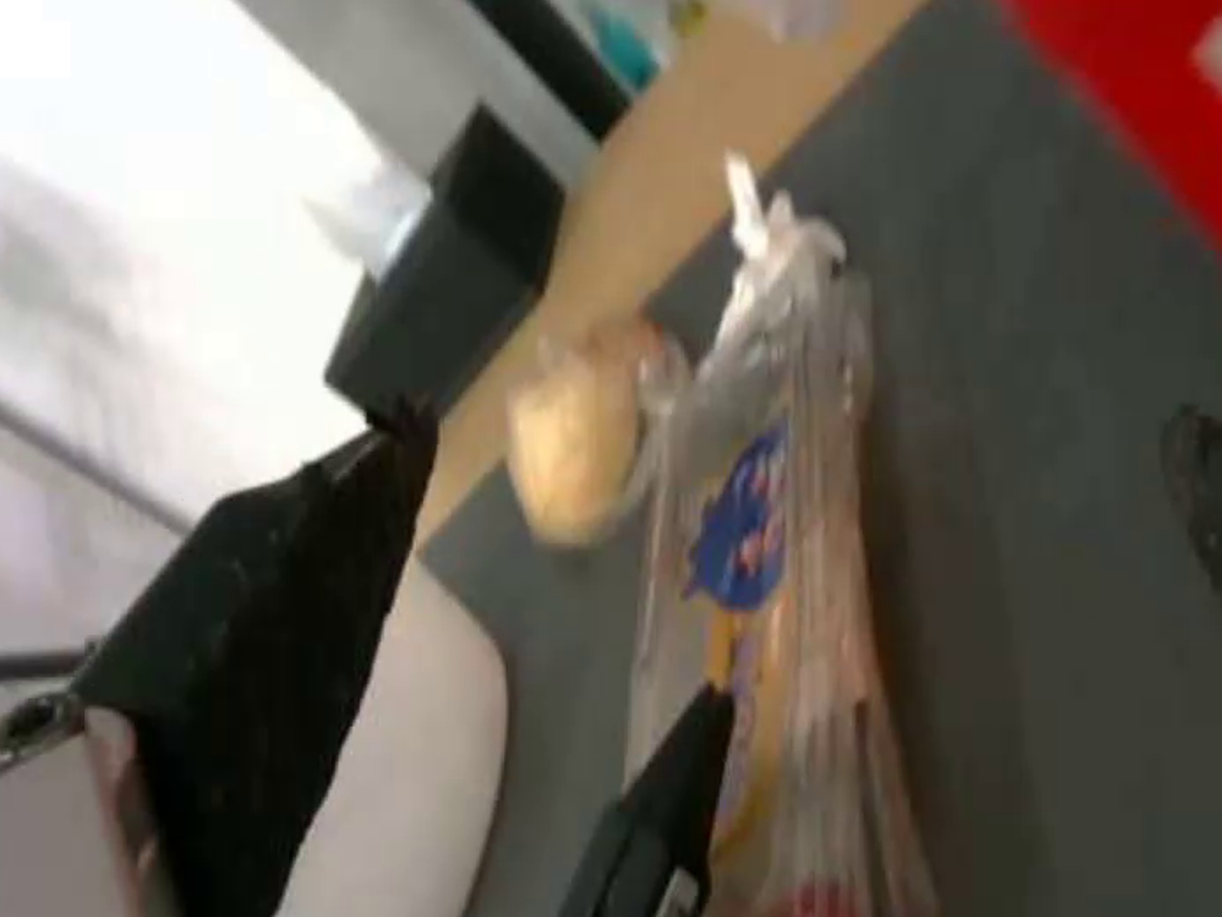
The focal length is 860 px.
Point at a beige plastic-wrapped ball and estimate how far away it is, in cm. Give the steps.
Pixel: (575, 418)
Opposite edges: (509, 414), (638, 440)
Apparent span = √((638 - 509)² + (440 - 414)²) = 132 px
True span ≈ 6.7 cm
Distance from the camera = focal length × true span / apparent span = 860 × 6.7 / 132 = 43.7 cm
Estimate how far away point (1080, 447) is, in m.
0.25
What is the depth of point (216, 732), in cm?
7.5
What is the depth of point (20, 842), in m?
0.06
